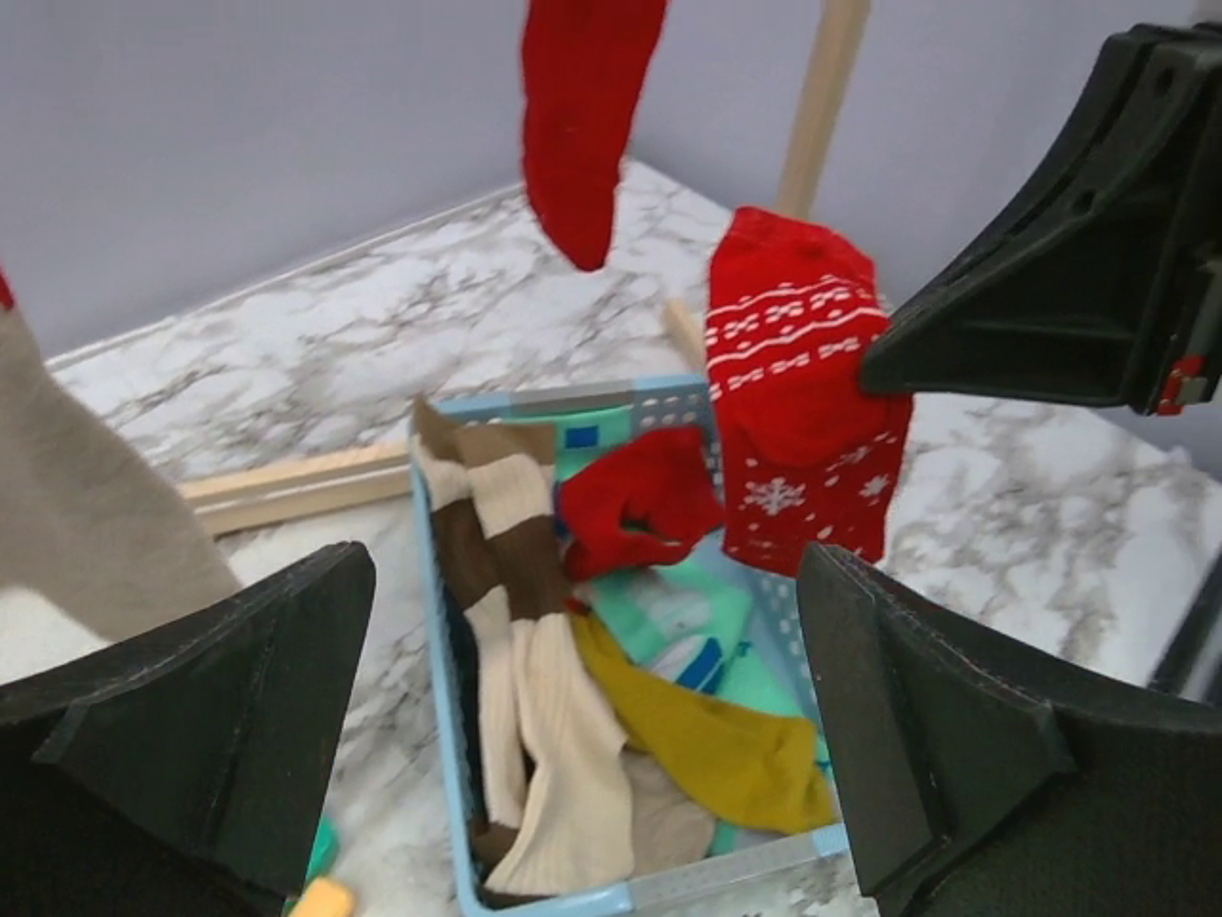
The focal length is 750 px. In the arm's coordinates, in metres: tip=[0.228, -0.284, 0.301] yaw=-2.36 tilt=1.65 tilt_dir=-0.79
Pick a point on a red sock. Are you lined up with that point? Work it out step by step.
Red sock: pixel (652, 486)
Spot straight below the gripper: (552, 894)
Gap right in the picture ~ 0.053 m
Gap up in the picture ~ 0.248 m
Picture right, in the arm's axes = (cos(yaw), sin(yaw)) = (cos(-2.36), sin(-2.36)) = (-0.710, -0.704)
Picture up, in the arm's axes = (-sin(yaw), cos(yaw)) = (0.704, -0.710)
Move = gap right * picture right + gap up * picture up = 0.053 * (-0.710, -0.704) + 0.248 * (0.704, -0.710) = (0.137, -0.213) m
Goal = tip + move = (0.228, -0.284) + (0.137, -0.213) = (0.365, -0.497) m
Length of the move = sqrt(0.137**2 + (-0.213)**2) = 0.253 m
Lined up (within 0.02 m)? 0.253 >= 0.02, so no
